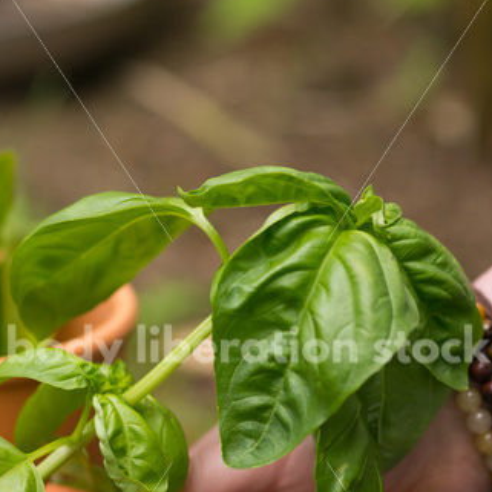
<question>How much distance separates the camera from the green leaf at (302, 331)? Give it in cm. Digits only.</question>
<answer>47.3</answer>
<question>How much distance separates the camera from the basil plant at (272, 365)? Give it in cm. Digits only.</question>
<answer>47.4</answer>
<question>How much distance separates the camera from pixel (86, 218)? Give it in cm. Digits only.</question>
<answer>51.3</answer>
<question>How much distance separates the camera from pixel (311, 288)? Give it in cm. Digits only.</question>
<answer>47.8</answer>
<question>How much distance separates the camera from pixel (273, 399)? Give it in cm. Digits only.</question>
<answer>47.3</answer>
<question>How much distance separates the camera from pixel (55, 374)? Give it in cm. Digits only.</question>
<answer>50.4</answer>
